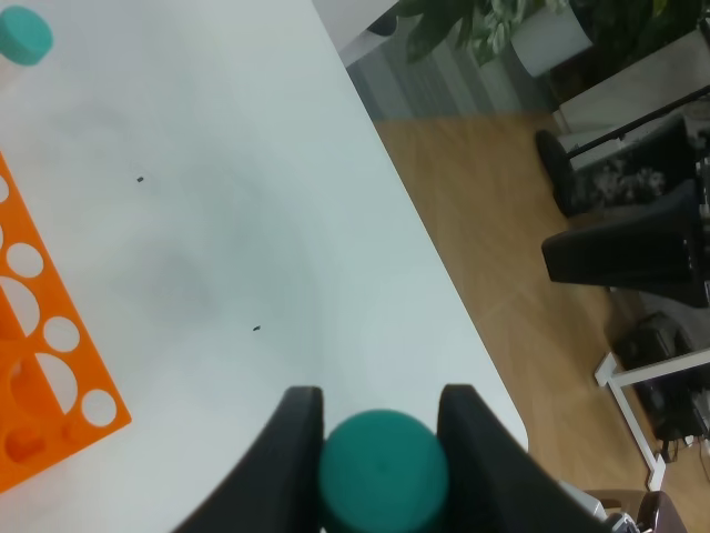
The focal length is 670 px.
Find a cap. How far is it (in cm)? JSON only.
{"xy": [383, 475], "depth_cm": 10.0}
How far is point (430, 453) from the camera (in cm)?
10.4
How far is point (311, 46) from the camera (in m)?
0.700
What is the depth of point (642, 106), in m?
3.790
